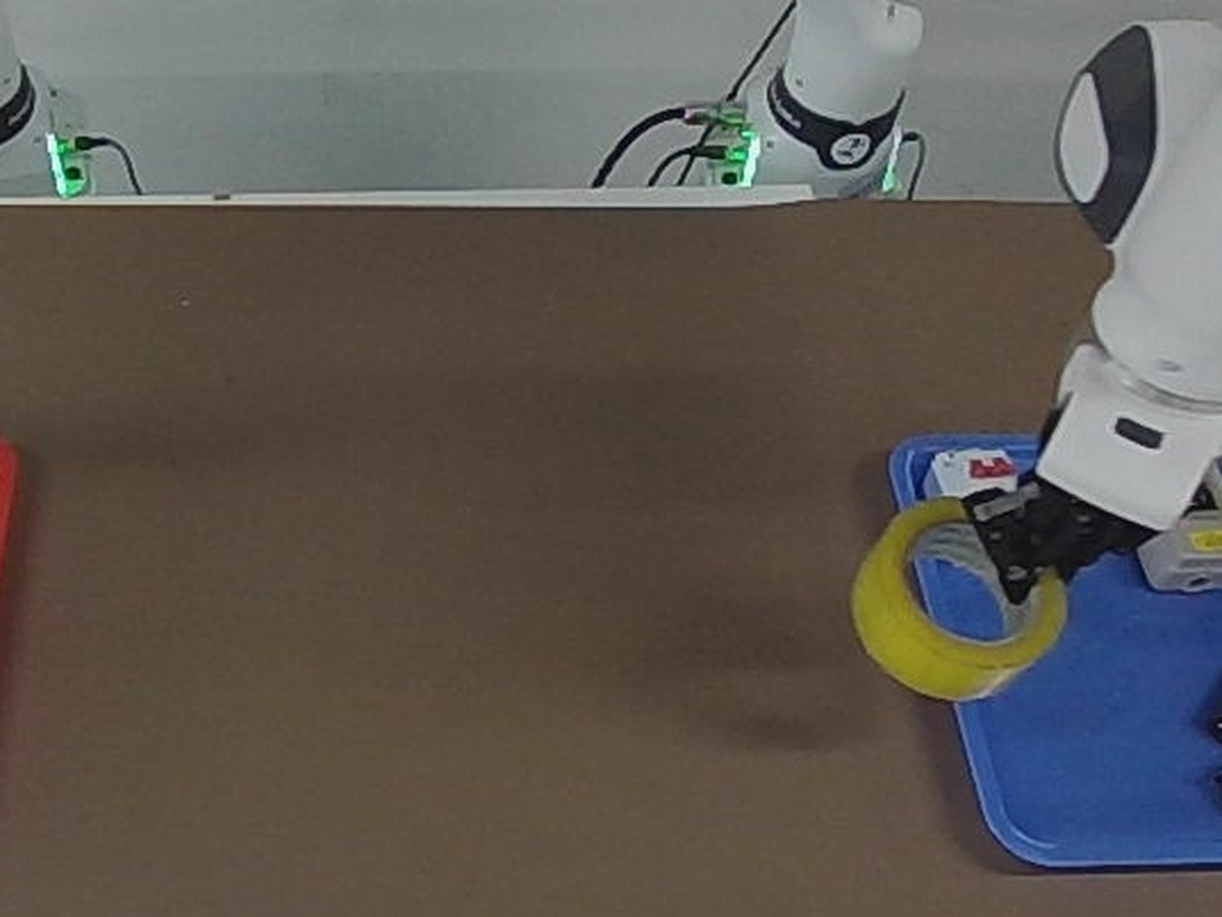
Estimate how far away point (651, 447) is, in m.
1.10
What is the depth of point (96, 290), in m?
1.18
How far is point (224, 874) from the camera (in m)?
0.89
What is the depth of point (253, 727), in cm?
94.9
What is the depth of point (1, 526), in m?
1.02
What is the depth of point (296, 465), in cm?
107.6
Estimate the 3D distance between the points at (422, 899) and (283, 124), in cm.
133.5
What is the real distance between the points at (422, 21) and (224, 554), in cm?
105.5
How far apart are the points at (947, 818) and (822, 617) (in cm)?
16.2
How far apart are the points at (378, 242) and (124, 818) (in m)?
0.55
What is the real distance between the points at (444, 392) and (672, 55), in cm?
98.4
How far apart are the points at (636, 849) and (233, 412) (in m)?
0.46
